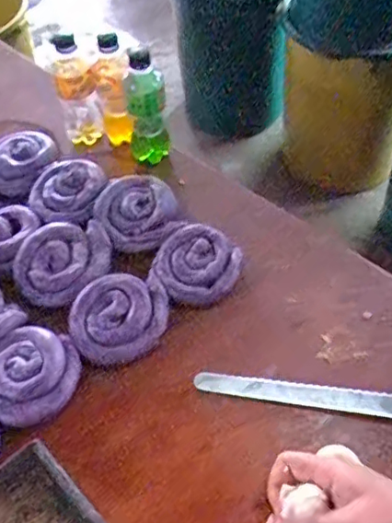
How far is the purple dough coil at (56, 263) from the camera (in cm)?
75.4
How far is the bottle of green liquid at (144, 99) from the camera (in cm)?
84.3
